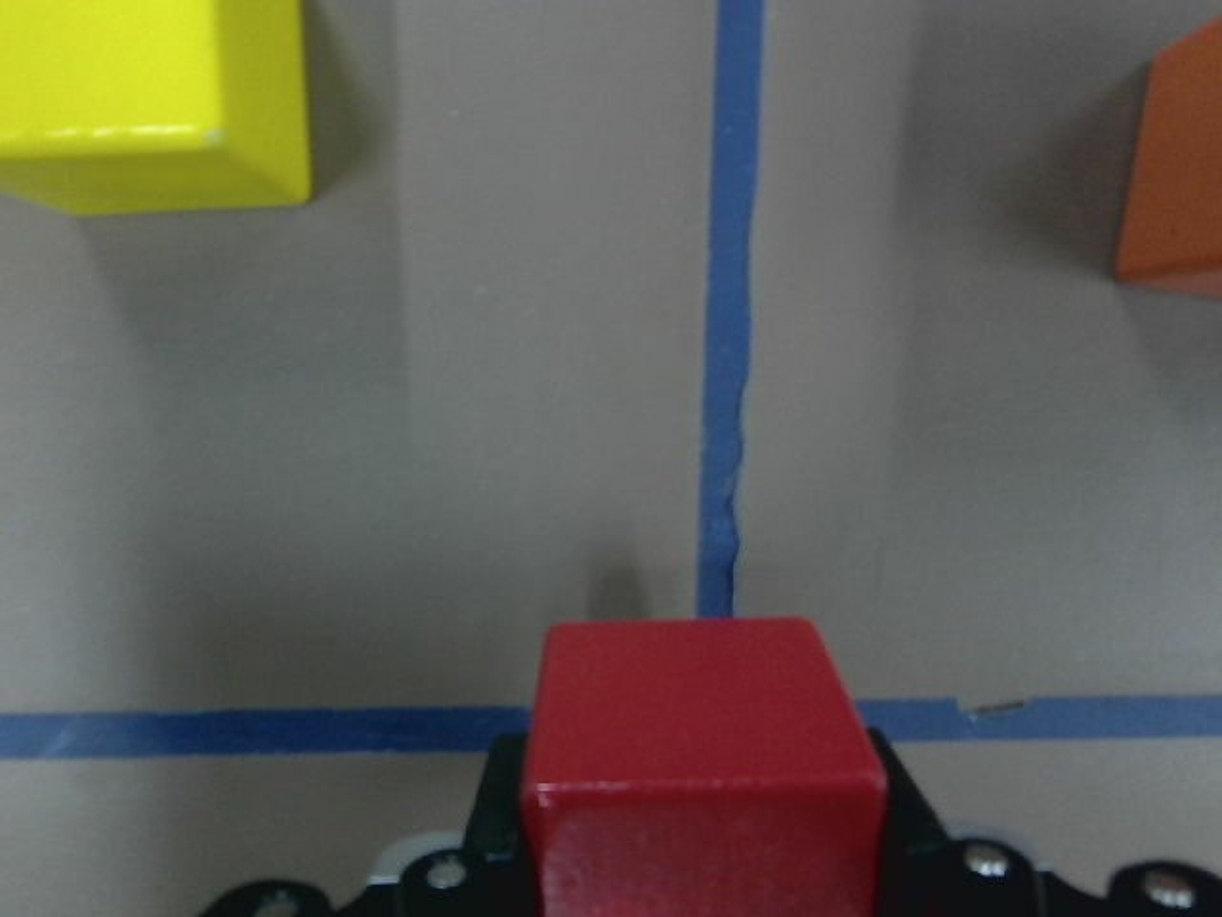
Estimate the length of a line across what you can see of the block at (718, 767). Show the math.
Actual size ≈ 5.1 cm
Edges: (526, 767), (881, 767)
Apparent size = 881 - 526 = 355 px
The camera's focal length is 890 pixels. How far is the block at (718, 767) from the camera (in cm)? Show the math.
Distance from the camera = focal length * actual size / apparent size = 890 * 5.1 / 355 = 12.8 cm
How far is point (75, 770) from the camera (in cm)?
18.8
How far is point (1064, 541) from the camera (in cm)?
19.6
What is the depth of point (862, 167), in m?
0.186
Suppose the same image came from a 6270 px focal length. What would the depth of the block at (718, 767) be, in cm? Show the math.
Distance from the camera = focal length * actual size / apparent size = 6270 * 5.1 / 355 = 90.1 cm
